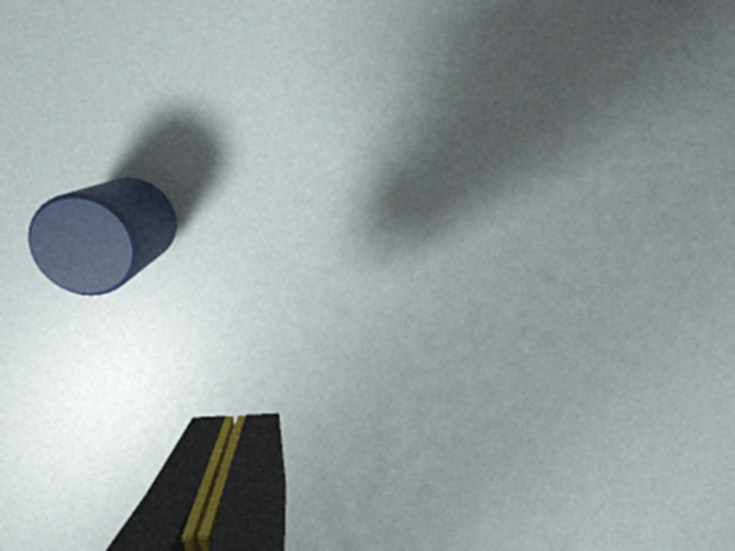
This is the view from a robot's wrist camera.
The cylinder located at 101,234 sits 5 inches from the camera.
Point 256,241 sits 7 inches from the camera.
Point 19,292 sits 7 inches from the camera.
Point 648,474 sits 8 inches from the camera.
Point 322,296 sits 7 inches from the camera.
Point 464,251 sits 7 inches from the camera.
